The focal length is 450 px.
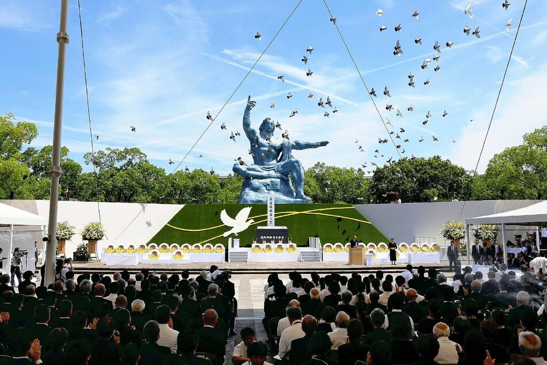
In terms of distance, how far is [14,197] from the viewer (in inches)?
1512

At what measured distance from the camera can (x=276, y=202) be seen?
116 ft

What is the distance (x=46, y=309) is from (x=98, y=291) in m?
2.10

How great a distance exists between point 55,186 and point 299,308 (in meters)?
6.78

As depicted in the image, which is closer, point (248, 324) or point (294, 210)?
point (248, 324)

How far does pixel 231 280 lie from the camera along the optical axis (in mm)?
17094

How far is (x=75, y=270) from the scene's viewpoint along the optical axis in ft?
64.1

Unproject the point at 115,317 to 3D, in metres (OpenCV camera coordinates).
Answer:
(-1.82, 1.55, 5.21)

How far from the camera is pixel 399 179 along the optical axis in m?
55.7

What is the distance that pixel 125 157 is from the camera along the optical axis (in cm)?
5538

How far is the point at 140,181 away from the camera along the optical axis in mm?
50500

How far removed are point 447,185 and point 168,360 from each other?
184 ft

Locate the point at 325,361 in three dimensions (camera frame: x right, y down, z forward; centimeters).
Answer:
(43, 148, 375)

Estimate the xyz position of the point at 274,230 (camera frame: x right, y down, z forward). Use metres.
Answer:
(0.03, 2.89, 27.30)

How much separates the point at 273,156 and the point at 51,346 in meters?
34.1

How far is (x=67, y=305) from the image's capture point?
572 cm

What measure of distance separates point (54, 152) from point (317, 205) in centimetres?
2547

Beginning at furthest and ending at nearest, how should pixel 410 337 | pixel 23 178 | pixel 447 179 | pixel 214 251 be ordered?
pixel 447 179
pixel 23 178
pixel 214 251
pixel 410 337

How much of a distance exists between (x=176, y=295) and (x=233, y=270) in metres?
12.6

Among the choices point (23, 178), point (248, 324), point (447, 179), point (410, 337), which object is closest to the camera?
point (410, 337)

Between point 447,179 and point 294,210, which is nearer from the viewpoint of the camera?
point 294,210

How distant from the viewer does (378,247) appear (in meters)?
24.2

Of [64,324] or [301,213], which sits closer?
[64,324]
